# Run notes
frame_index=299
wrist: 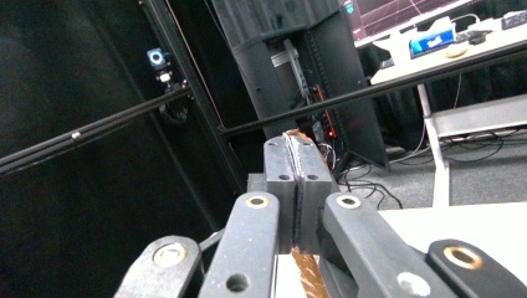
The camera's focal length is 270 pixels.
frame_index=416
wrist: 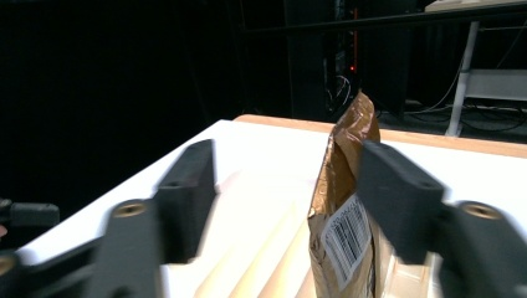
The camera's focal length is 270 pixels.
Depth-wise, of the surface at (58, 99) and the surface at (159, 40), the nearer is the surface at (58, 99).
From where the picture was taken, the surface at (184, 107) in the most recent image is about 1.37 m away.
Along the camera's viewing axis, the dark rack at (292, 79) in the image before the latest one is 2.06 m out.
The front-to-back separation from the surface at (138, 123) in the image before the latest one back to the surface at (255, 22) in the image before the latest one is 0.64 m.
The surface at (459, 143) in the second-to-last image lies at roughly 1.79 m from the camera.
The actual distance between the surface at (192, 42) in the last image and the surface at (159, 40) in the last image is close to 0.18 m.
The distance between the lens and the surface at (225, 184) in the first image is 1.67 m.
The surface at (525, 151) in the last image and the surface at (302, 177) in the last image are 0.32 m apart.
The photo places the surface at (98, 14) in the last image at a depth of 0.97 m.
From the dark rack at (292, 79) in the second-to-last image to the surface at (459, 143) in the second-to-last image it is 1.22 m.
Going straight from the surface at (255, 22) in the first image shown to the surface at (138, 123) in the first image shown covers 1.16 m.
